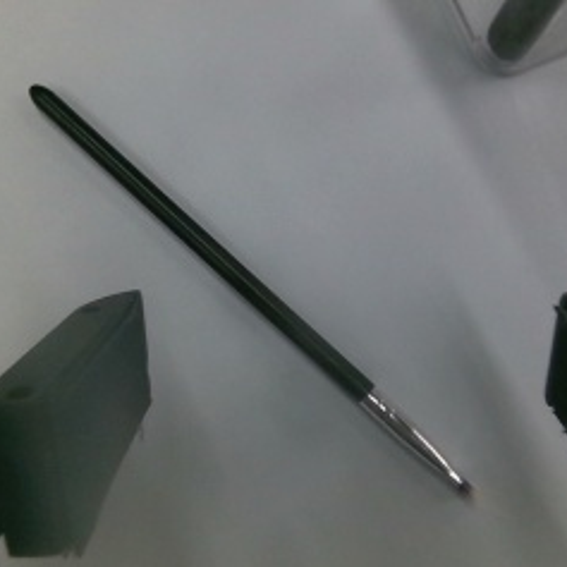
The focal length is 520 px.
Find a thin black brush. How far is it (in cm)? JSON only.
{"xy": [238, 281], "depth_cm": 13.0}
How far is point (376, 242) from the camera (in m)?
0.134
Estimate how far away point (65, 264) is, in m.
0.134
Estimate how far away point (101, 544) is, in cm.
12.9
